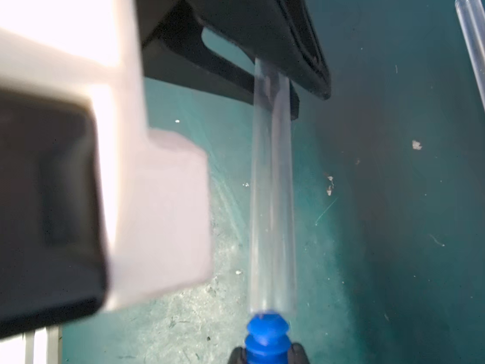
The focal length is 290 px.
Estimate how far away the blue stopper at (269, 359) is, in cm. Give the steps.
Physical span ≈ 1.2 cm
Edges: (247, 359), (287, 359)
Span in pixels = 287 - 247 = 40 px
Distance = focal length · physical span / span in pixels = 290 · 1.2 / 40 = 8.7 cm
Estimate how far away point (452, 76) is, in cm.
20.0
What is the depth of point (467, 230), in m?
0.177
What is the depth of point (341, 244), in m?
0.188
